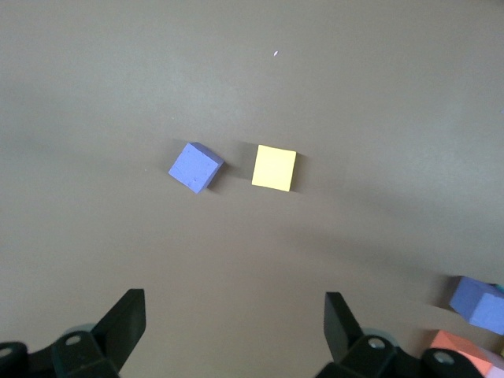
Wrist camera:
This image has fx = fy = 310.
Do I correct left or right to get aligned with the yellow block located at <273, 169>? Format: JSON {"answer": "right"}
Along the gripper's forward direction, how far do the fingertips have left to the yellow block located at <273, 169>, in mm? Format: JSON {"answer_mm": 323}
